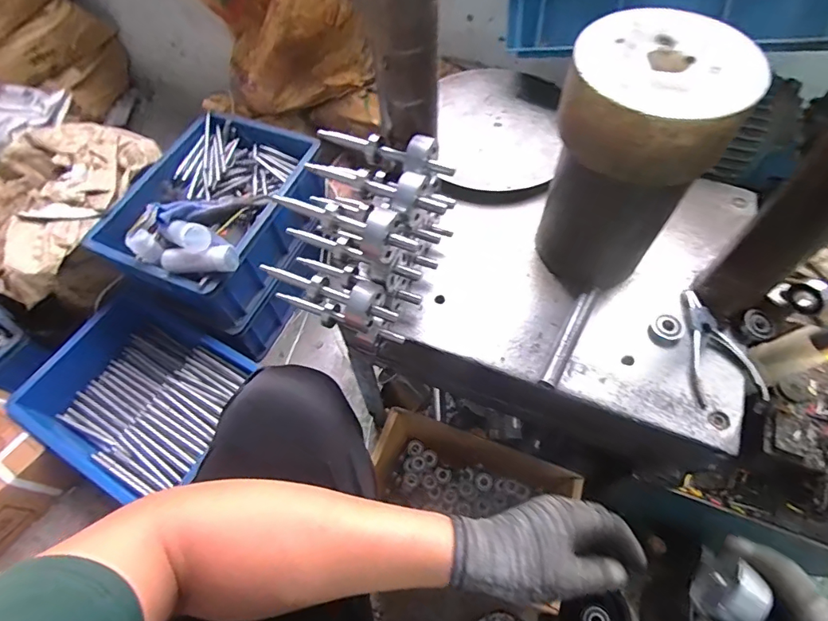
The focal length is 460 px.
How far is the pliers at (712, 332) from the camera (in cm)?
51.5
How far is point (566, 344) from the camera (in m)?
0.513
